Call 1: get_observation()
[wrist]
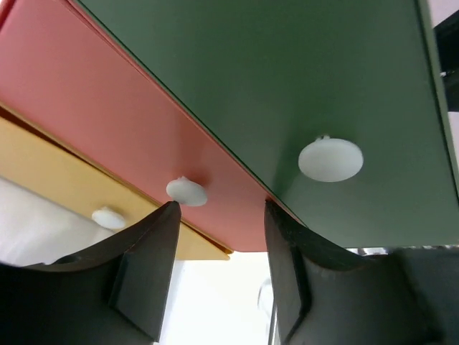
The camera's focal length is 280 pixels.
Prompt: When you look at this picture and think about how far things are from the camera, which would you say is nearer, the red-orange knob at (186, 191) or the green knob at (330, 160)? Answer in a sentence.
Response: I'd say the green knob.

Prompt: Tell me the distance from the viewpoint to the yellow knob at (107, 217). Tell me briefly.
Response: Maybe 18.0 cm.

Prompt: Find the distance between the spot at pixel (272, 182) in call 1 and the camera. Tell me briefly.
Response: Close to 12.4 cm.

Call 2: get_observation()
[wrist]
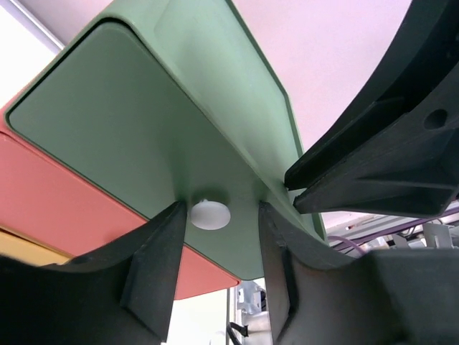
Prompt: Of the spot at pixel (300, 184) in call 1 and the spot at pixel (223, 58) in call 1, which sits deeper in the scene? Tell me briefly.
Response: Probably the spot at pixel (300, 184) in call 1.

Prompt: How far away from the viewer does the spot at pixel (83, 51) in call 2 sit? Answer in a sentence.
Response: The depth is 8.8 cm.

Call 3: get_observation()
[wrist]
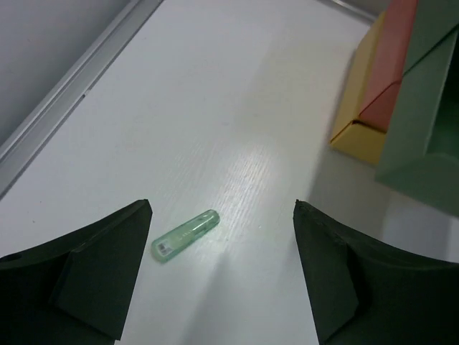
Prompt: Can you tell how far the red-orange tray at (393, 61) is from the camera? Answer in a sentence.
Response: That's 28.5 cm.

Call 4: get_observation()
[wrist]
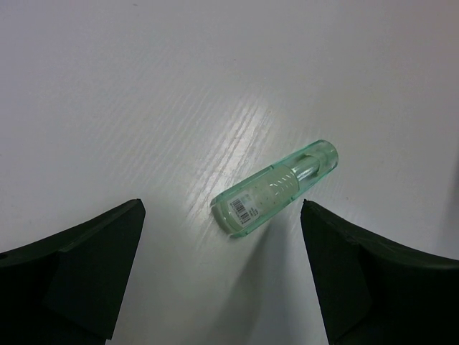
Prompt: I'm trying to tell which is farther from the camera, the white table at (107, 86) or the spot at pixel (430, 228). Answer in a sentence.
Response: The spot at pixel (430, 228), it's more distant.

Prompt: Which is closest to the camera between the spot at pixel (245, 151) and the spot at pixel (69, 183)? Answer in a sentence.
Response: The closer one is the spot at pixel (69, 183).

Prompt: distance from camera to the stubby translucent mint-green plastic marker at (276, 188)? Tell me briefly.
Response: Estimated at 16.0 cm.

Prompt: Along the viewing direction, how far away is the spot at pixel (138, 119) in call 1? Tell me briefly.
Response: Looks like 10.6 cm.

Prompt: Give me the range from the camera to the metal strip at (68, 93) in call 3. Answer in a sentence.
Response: I'd estimate 38.0 cm.

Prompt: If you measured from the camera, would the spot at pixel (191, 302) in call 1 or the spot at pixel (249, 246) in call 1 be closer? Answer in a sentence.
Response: The spot at pixel (249, 246) in call 1 is nearer.

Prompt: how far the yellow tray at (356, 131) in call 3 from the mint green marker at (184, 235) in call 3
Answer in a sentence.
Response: I get 24.2 cm.

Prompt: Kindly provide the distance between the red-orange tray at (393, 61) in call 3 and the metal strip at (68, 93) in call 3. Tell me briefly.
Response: Roughly 40.0 cm.

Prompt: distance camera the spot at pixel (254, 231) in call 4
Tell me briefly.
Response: Roughly 16.4 cm.

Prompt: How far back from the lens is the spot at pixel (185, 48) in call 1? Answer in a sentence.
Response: It's about 7.7 cm away.

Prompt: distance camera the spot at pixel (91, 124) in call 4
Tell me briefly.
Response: Depth: 15.5 cm.

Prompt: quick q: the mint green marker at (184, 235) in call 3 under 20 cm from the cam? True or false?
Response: False.

